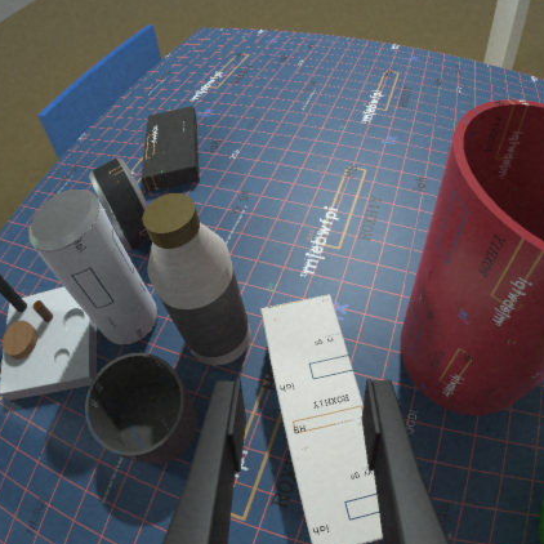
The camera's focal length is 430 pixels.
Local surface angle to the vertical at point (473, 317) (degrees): 1°
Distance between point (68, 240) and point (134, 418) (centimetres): 14cm
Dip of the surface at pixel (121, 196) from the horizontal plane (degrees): 42°
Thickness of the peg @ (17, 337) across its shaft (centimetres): 3cm
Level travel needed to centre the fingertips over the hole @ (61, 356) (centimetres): 23cm
